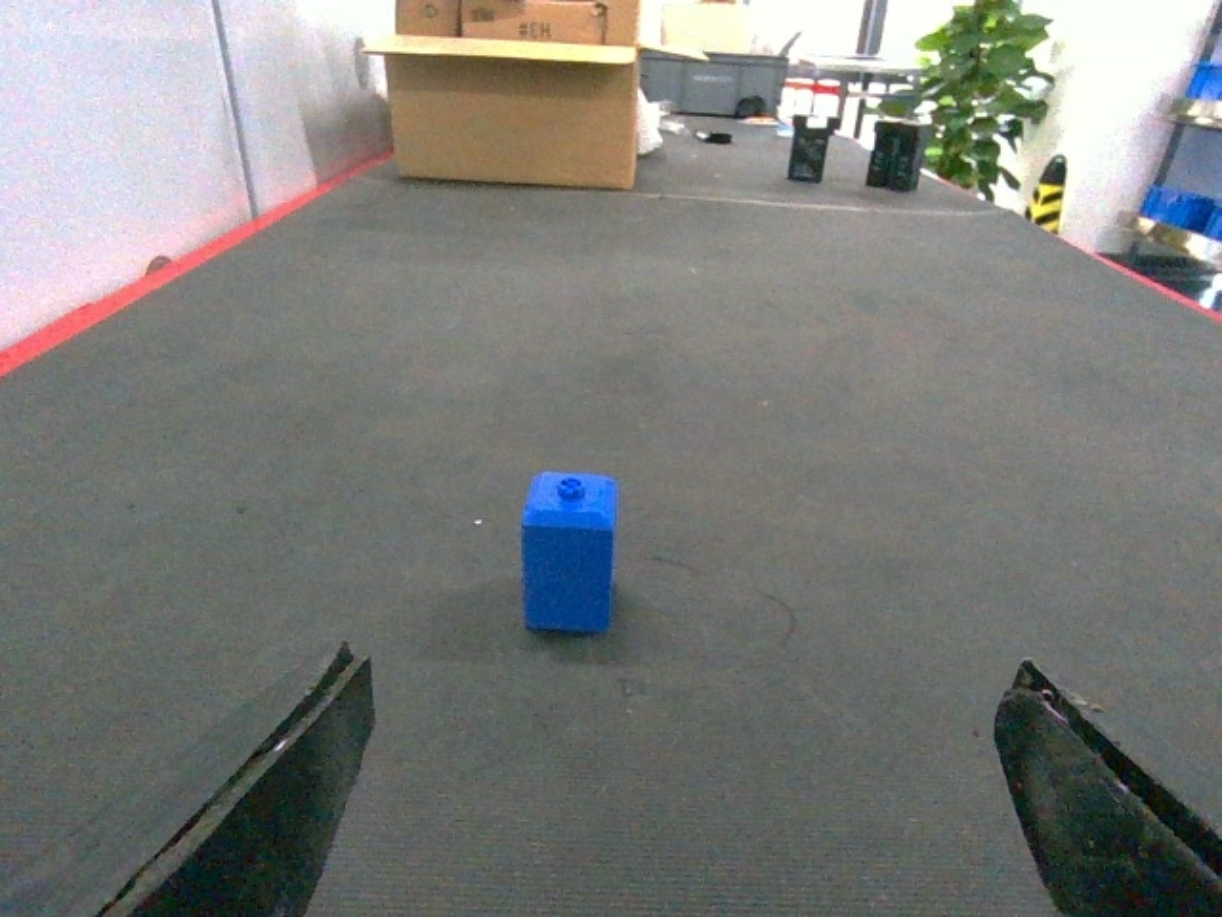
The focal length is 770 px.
**Question:** Determine the physical width of the blue container at (569, 507). Reply in plain English.
**Answer:** Best guess: 4 cm.

**Question:** real length of the blue container at (569, 507)? Reply in plain English.
**Answer:** Probably 8 cm.

**Question:** Camera-to-blue container at (569, 507) range? Reply in plain English.
**Answer:** Roughly 37 cm from the viewpoint.

